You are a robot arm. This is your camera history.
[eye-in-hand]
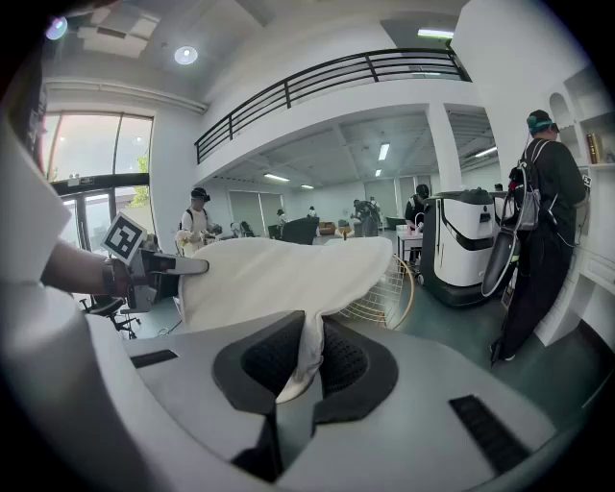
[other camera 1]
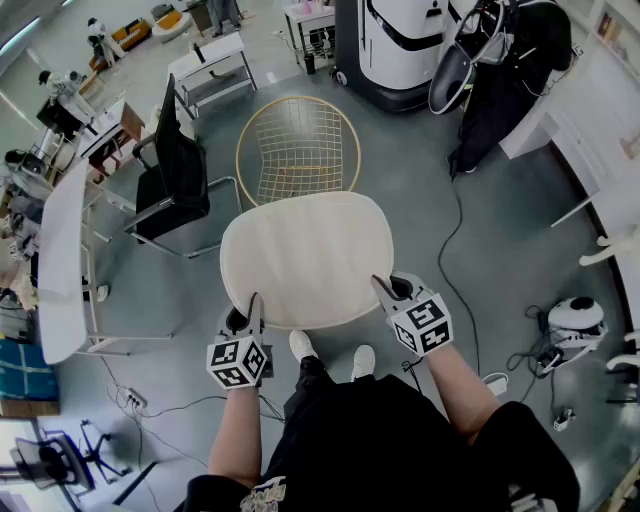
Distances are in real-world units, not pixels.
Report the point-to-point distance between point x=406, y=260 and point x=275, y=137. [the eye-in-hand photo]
Approximately 3.02 m.
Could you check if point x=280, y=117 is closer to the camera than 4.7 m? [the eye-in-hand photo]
Yes.
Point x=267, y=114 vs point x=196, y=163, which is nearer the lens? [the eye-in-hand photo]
Point x=267, y=114.
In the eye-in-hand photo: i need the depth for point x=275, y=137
Approximately 2.11 m.
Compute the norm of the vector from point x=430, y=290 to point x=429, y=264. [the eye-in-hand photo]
Approximately 0.29 m.
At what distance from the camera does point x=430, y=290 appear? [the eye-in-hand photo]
Approximately 1.31 m.
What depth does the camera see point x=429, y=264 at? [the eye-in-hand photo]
Approximately 1.36 m.
